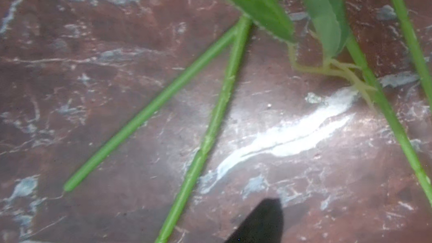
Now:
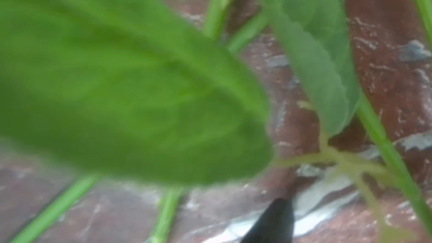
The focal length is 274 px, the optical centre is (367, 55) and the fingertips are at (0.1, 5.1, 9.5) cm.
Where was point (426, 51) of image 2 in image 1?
[395, 13]
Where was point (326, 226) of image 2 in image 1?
[325, 144]
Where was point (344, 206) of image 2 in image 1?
[338, 129]
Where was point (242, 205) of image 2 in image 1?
[266, 122]
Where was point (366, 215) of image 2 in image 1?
[354, 137]
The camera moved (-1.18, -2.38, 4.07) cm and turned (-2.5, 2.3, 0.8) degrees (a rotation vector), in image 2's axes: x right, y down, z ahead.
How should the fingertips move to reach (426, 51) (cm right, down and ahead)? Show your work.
Same point in image 1: (395, 13)
Lens distortion: small
Without the rotation = (395, 13) rotated by (2.5, -2.3, -0.8) degrees = (383, 1)
Disparity in y = 1 − 51 = -50 px
Pixels from centre = 1 − 55 = -54 px
Depth = (focal length × move down − pixels from centre × move ahead) / disparity = (274 × (-2.38) − (-54) × 4.07) / (-50) = (-652.12 − (-219.78)) / (-50) = -432.34 / (-50) = 8.6 cm
Right of the camera = (x − centre x) × depth / focal length = (426 − 367) × 8.6 / 274 = 1.9 cm
Down from the camera = (y − centre y) × depth / focal length = (51 − 55) × 8.6 / 274 = -0.1 cm
Offset = (right, down, depth) − fingertips = (1.9, -0.1, 8.6) − (0.1, 5.1, 9.5) = (1.8, -5.2, -0.9) cm
Is that point where the fingertips would close? no
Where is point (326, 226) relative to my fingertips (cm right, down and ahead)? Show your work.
Same point in image 1: (325, 144)
Lens distortion: small
Without the rotation = (325, 144) rotated by (2.5, -2.3, -0.8) degrees = (315, 132)
Disparity in y = 132 − 226 = -94 px
Pixels from centre = 132 − 55 = 77 px
Depth = (focal length × move down − pixels from centre × move ahead) / disparity = (274 × (-2.38) − 77 × 4.07) / (-94) = (-652.12 − 313.39) / (-94) = -965.51 / (-94) = 10.3 cm
Right of the camera ≈ -1.5 cm
Down from the camera ≈ 6.0 cm
Offset = (right, down, depth) − fingertips = (-1.5, 6.0, 10.3) − (0.1, 5.1, 9.5) = (-1.6, 0.9, 0.8) cm
Is that point where the fingertips would close? maybe
